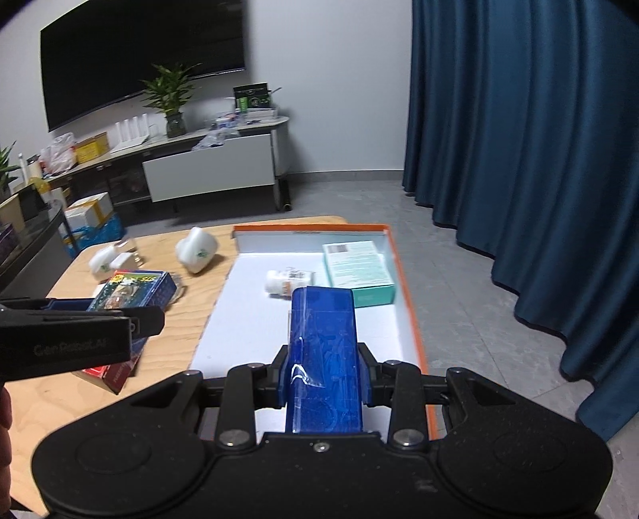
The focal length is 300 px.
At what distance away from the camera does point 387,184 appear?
163.4 centimetres

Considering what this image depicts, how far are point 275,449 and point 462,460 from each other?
1.47 inches

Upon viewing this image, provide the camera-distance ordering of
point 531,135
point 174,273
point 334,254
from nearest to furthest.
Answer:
point 334,254 → point 174,273 → point 531,135

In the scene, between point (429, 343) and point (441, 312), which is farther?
point (441, 312)

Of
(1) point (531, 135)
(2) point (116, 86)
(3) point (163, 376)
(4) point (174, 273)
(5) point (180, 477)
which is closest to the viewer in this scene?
(5) point (180, 477)

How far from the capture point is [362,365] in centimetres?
10.9

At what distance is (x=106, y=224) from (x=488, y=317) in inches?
63.07

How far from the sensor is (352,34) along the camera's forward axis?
43.63 inches

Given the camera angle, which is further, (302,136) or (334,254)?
(302,136)

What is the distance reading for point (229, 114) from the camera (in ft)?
4.11

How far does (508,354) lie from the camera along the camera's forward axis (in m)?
0.68

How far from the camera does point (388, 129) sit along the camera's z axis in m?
1.47

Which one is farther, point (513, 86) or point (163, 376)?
point (513, 86)

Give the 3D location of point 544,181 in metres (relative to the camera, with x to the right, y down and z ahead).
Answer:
(0.627, -0.281, 0.630)

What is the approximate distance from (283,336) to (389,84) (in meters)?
1.53

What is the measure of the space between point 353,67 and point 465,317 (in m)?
1.30

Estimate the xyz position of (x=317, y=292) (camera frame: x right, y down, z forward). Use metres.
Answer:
(-0.002, 0.005, 0.136)

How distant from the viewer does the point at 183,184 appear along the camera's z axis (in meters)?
1.12

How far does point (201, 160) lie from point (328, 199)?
670mm

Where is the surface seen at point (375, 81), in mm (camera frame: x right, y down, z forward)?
(276, -1047, 1285)

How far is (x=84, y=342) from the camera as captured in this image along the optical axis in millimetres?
78

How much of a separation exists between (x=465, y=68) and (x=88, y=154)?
5.990 feet

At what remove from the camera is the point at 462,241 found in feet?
3.57
